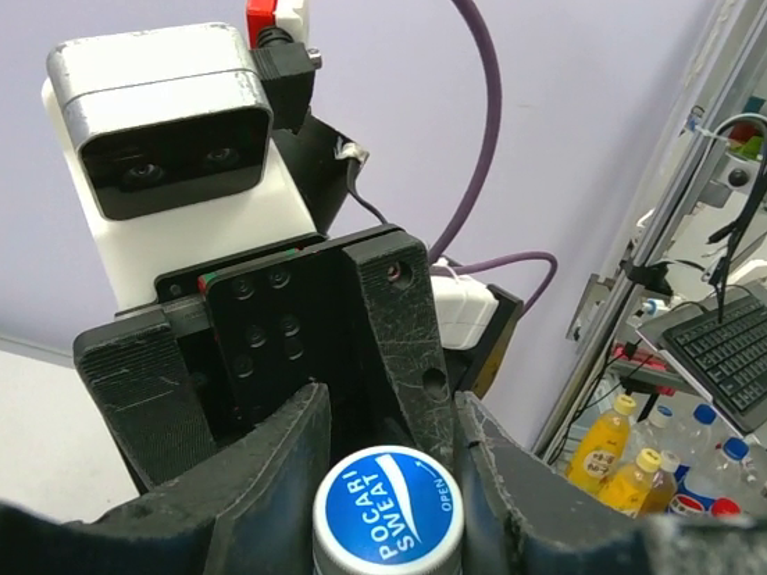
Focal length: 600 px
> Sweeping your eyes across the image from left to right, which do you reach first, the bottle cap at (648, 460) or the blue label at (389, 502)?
The blue label
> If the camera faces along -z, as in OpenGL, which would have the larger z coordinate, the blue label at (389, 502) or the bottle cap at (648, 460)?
The blue label
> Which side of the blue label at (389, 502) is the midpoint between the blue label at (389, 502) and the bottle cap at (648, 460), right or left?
Right
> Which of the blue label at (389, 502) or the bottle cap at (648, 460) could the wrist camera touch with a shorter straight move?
The blue label
